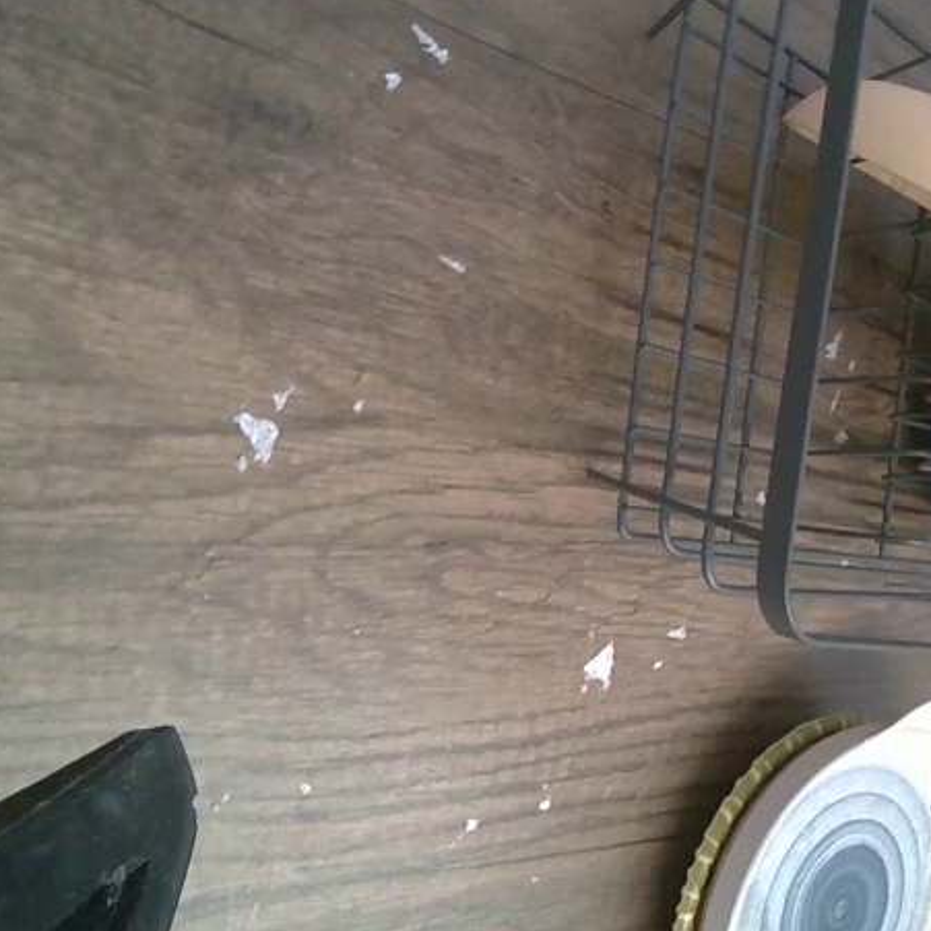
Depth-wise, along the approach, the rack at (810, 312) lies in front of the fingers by 142 mm.
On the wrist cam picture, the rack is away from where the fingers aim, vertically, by 21 mm up.
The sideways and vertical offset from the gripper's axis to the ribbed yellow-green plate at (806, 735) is 113 mm right and 192 mm down.
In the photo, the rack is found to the right of the gripper.
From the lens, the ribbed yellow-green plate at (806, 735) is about 372 mm away.
